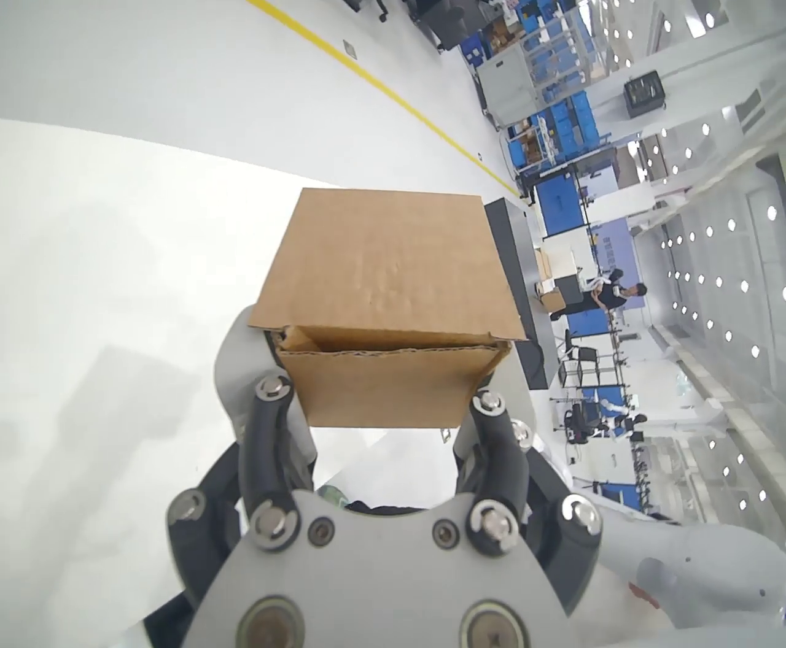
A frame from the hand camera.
Planning a pinch grasp: is the cardboard at pixel (385, 300) narrower than the 1 inch finger gap?
No
How much distance separates the camera from the cardboard at pixel (385, 300)? Use a full sentence.
Relative to the camera, the cardboard at pixel (385, 300) sits at a depth of 3.7 inches.
